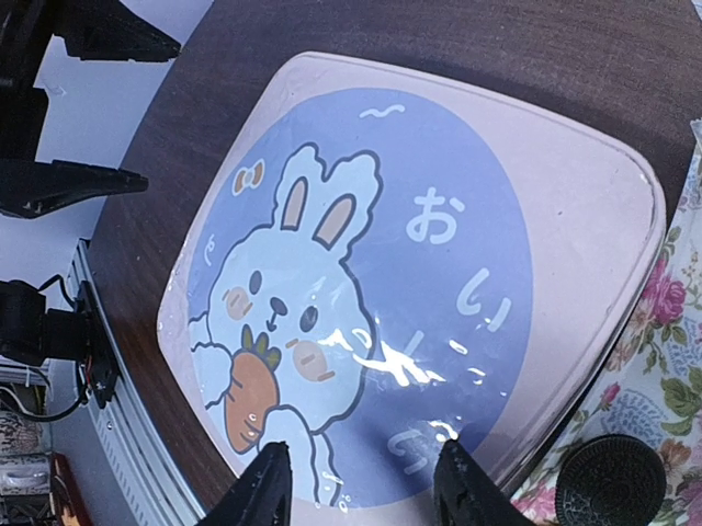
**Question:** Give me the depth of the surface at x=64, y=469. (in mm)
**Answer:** 401 millimetres

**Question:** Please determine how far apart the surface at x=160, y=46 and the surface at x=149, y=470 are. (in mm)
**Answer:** 349 millimetres

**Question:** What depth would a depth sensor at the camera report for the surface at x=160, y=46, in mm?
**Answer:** 159 millimetres

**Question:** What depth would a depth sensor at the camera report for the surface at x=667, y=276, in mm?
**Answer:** 110 millimetres

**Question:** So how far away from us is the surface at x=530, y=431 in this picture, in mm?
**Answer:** 79 millimetres

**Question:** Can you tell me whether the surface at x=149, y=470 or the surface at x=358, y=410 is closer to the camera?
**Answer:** The surface at x=358, y=410

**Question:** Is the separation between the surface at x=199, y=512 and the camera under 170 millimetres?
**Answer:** No

